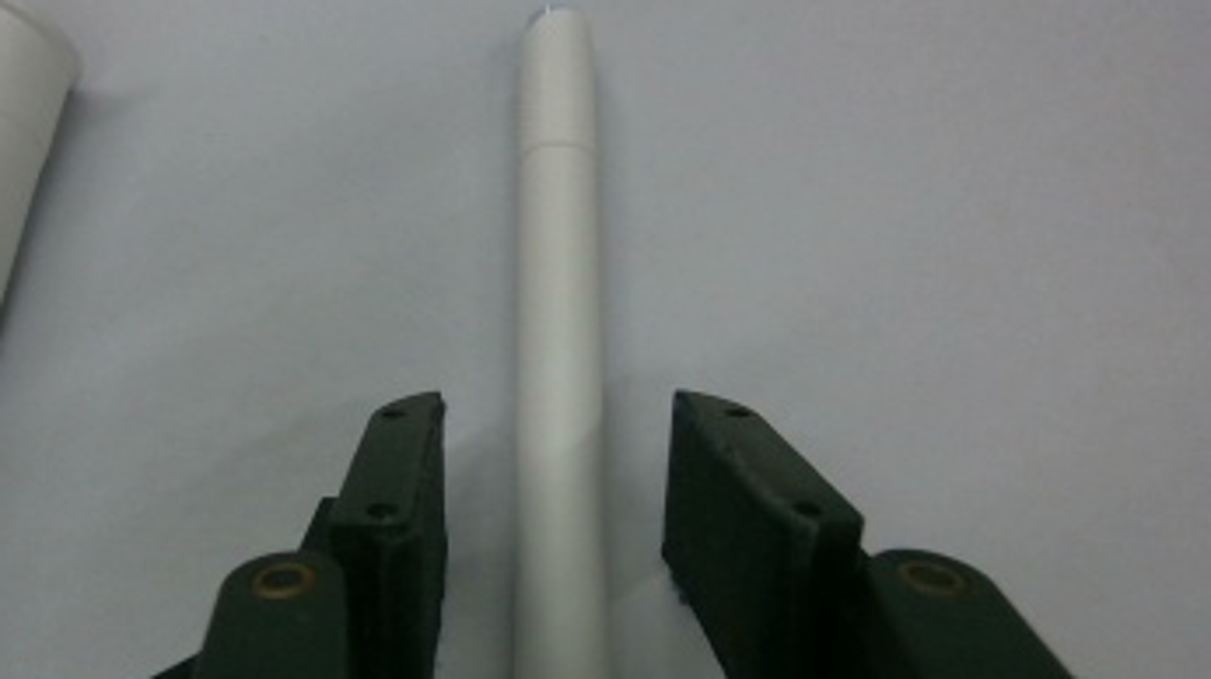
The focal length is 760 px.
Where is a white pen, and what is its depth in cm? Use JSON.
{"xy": [561, 656], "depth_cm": 10.0}
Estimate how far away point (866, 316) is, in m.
0.122
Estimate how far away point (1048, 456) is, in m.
0.114
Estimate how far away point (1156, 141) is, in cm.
12.9
